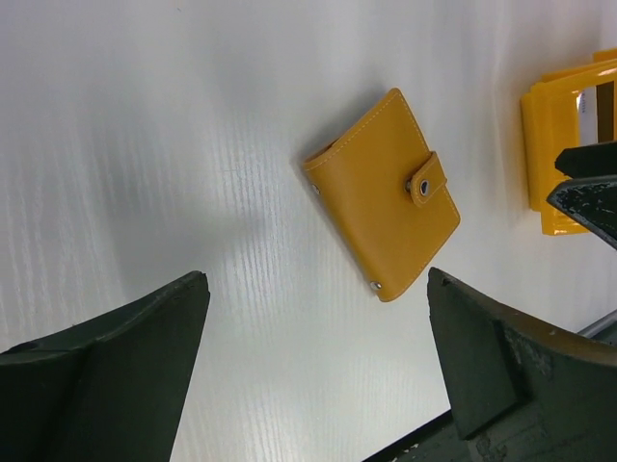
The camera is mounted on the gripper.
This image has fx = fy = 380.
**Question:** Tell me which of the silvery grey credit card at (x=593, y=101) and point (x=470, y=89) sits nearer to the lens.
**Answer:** Point (x=470, y=89).

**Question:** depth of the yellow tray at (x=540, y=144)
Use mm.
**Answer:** 284 millimeters.

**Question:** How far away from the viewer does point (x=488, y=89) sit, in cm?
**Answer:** 27.6 centimeters.

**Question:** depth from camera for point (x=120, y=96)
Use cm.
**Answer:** 15.2 centimeters.

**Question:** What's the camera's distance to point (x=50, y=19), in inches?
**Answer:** 5.4 inches.

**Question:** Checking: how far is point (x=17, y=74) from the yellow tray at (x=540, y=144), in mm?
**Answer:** 317 millimeters.

